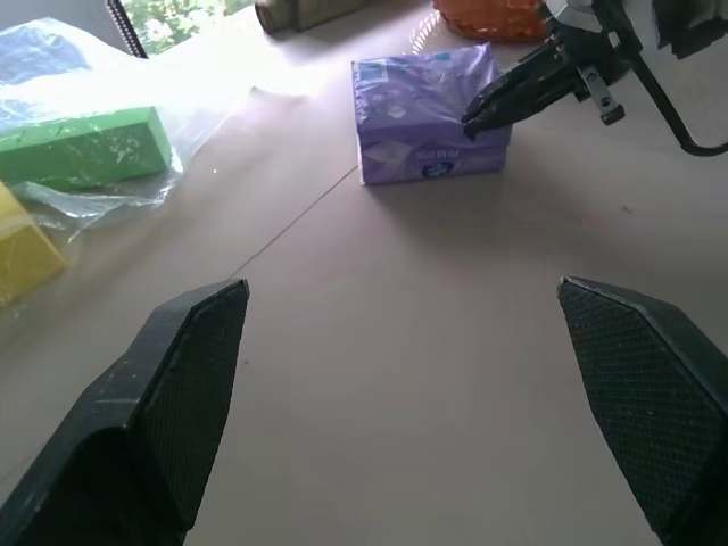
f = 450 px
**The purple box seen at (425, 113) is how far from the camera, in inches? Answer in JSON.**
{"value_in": 12.3}

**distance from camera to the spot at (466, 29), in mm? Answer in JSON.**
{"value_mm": 502}

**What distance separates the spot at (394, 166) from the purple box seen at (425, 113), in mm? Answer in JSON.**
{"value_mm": 43}

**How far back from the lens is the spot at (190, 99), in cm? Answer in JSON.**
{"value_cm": 44.2}

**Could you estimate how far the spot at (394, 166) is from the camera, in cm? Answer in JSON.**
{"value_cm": 32.7}

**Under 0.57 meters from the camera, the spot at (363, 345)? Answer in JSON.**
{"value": true}

